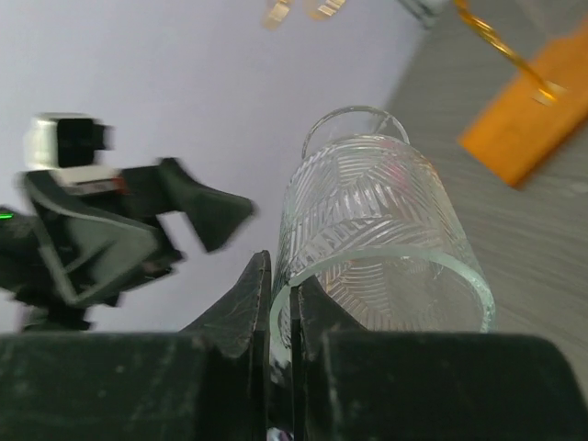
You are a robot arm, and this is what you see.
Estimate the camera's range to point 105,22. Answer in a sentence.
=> Along the camera's viewing axis, point 105,22 is 643 mm out.
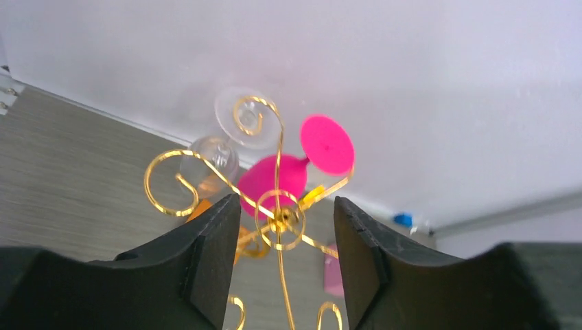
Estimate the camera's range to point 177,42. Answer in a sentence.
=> Along the camera's viewing axis, point 177,42 is 428 mm out.
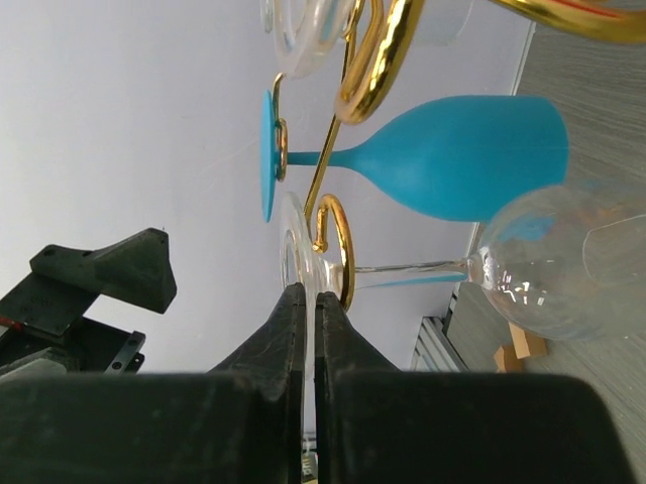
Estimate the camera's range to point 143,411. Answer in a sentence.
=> Along the camera's viewing axis, point 143,411 is 32 mm out.
